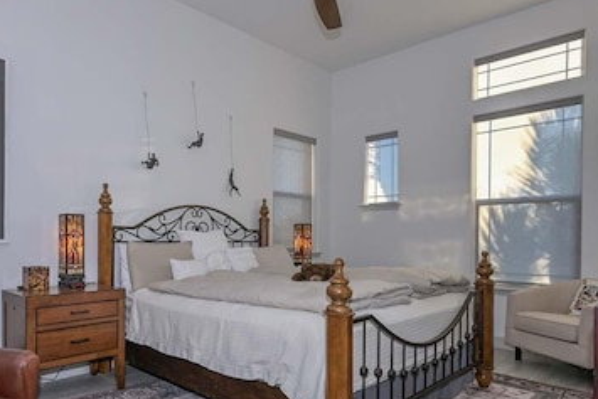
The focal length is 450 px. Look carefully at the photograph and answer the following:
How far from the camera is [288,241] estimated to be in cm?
572

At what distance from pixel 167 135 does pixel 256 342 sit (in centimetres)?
255

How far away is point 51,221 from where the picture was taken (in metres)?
3.17

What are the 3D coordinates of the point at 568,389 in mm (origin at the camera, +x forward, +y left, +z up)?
(3682, -1919, -1432)

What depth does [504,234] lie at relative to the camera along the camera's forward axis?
17.3 feet

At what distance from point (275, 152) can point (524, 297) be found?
2956 millimetres

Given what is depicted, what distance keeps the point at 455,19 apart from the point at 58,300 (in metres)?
4.78

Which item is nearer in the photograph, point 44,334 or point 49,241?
point 44,334

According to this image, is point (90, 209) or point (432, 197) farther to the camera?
point (432, 197)

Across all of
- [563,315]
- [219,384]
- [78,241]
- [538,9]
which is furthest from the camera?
[538,9]

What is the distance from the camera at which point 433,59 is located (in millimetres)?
5716

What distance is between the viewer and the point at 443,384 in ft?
10.1

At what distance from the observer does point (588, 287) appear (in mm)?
4355

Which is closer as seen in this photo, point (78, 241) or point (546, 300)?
point (78, 241)

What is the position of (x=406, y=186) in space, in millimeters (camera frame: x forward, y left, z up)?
(5792, -1203, 128)

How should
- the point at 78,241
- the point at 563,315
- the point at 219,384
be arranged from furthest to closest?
the point at 563,315, the point at 78,241, the point at 219,384

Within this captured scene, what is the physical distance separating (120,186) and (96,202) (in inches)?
11.2

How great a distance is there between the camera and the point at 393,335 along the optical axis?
2.46 meters

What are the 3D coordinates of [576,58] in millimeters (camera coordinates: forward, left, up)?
(5009, -2505, 1290)

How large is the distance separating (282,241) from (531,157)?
2.71 metres

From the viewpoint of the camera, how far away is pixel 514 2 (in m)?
5.01

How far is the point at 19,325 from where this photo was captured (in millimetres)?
2590

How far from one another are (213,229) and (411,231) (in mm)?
2443
